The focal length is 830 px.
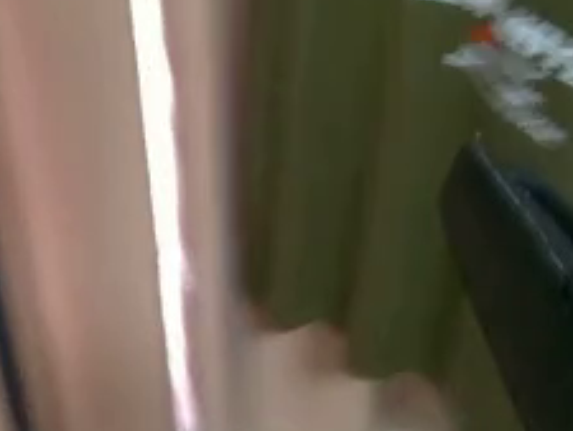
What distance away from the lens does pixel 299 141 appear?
70.9cm

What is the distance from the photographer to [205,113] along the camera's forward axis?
0.693 meters

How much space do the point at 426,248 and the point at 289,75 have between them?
177 millimetres

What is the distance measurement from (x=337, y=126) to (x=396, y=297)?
0.160 metres

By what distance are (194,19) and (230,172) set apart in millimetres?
165

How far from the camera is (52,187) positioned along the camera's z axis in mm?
756

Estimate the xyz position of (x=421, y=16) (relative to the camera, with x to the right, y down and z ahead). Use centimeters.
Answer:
(8.7, -13.6, 59.8)

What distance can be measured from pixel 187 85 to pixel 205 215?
14.4 cm

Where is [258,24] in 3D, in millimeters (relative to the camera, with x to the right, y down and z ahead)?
(-25, -155, 676)

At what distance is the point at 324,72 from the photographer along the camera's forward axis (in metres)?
0.668

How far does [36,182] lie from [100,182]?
6.6 centimetres

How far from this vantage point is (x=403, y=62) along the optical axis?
0.622 metres

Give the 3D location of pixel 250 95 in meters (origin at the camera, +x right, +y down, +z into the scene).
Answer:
(-0.033, -0.103, 0.715)

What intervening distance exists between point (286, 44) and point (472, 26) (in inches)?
5.84

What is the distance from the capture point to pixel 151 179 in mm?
739

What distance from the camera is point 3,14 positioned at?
0.651m

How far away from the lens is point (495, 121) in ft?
1.967

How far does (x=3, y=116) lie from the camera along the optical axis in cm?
71.4
